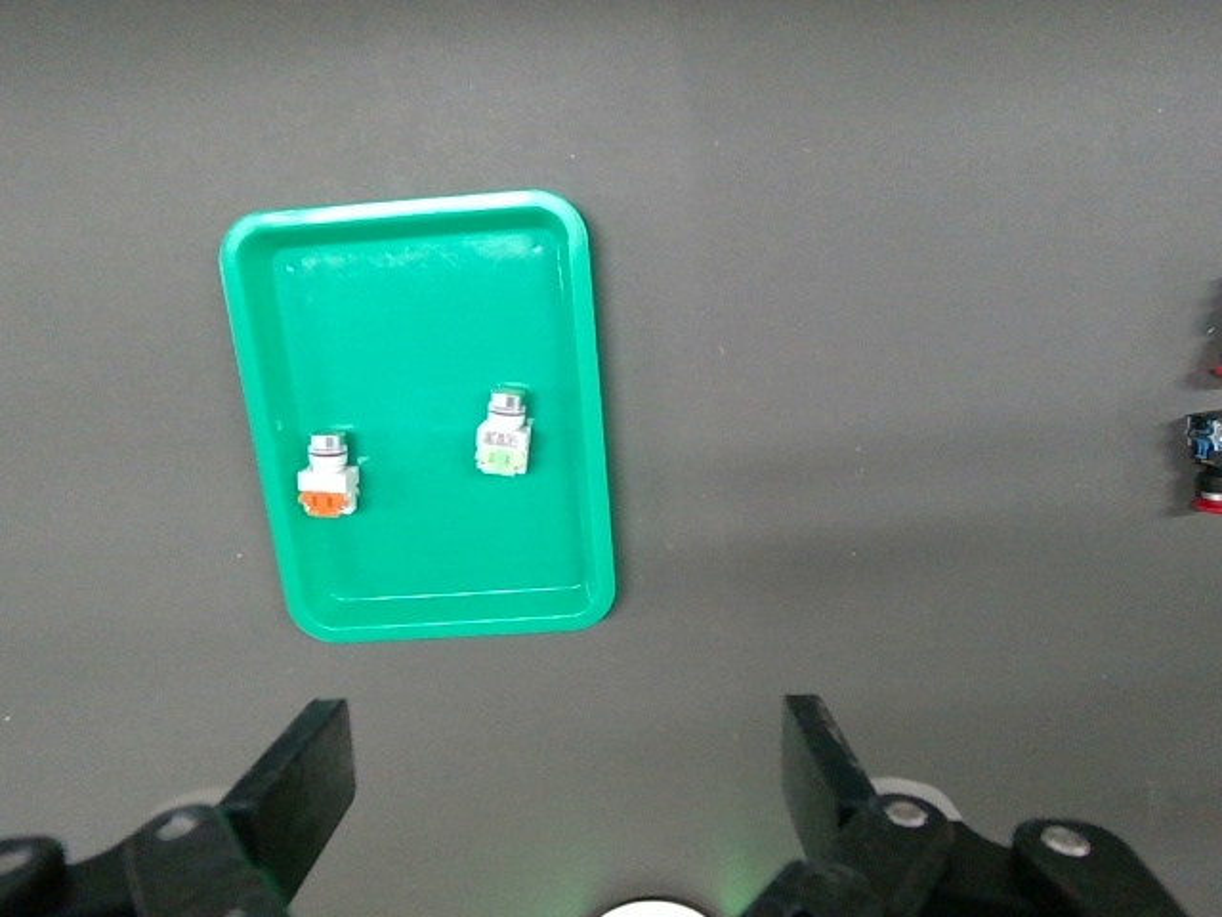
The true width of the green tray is twenty-seven centimetres.
